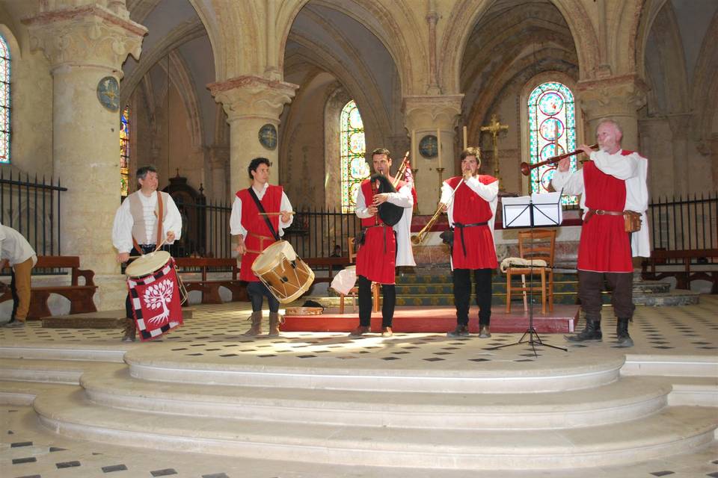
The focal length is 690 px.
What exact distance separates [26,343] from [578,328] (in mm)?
5825

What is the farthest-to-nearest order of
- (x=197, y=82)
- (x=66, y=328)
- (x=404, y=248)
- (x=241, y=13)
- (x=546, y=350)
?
(x=197, y=82) > (x=241, y=13) > (x=66, y=328) > (x=404, y=248) > (x=546, y=350)

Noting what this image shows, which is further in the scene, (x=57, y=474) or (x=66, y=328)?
(x=66, y=328)

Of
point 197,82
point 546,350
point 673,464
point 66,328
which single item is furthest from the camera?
point 197,82

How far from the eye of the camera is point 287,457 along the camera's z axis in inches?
162

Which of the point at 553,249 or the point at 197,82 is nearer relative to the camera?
the point at 553,249

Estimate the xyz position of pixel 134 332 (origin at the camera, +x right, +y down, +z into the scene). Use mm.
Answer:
(-2334, 978, 7215)

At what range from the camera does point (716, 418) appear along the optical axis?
4.48m

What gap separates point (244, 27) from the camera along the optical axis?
47.3 ft

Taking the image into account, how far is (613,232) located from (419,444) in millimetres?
3197

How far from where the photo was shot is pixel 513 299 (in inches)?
408

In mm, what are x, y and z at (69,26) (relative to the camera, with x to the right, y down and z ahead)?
(-4428, -3260, 10609)

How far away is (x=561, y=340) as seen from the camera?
6.55m

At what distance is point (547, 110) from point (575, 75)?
151 centimetres

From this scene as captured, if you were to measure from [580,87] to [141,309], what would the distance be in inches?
452

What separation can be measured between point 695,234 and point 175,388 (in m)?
18.3

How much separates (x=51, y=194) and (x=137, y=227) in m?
4.28

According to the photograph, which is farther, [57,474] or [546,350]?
[546,350]

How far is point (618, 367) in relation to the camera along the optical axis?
5.10m

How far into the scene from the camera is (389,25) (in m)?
16.6

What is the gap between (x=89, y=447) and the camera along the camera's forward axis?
177 inches

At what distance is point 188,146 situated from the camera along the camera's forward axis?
23656 millimetres

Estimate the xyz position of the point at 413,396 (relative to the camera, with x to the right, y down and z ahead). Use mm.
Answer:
(367, 1051, 4625)
